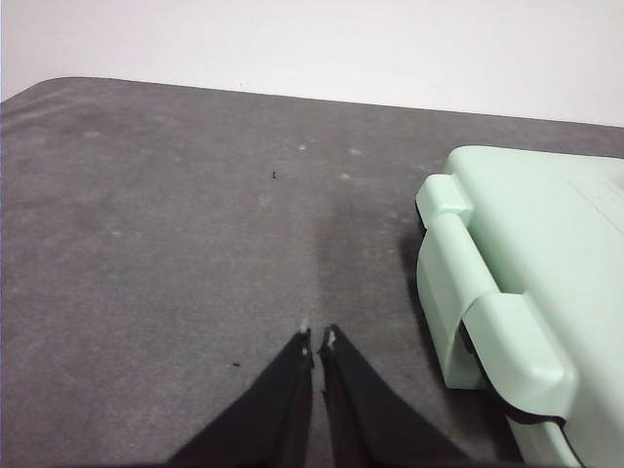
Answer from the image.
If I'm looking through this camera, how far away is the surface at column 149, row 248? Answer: roughly 13.2 in
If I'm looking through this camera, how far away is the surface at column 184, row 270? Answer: roughly 12.5 in
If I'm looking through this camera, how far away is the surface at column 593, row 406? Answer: roughly 6.3 in
